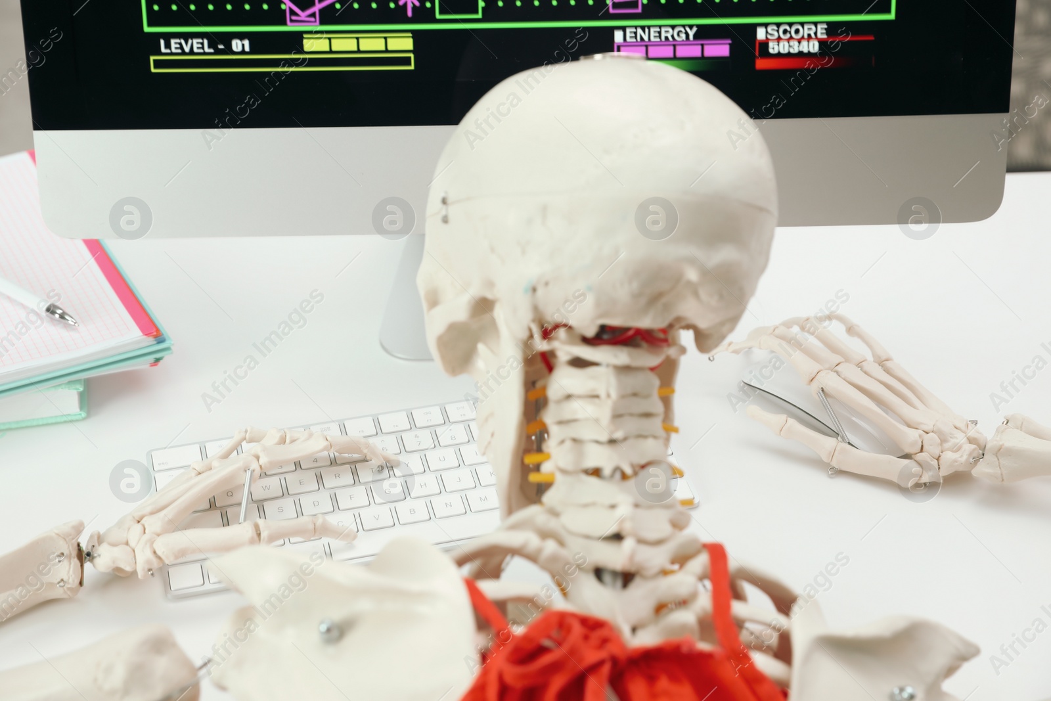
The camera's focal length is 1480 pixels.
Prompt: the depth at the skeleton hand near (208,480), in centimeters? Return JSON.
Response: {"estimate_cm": 94.6}

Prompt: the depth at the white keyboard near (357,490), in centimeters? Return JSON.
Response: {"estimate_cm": 98.5}

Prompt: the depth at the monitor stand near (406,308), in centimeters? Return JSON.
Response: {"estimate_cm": 116.2}

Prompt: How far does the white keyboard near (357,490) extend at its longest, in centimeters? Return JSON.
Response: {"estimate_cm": 33.6}

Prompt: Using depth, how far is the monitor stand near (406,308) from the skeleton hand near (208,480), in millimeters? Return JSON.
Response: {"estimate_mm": 268}

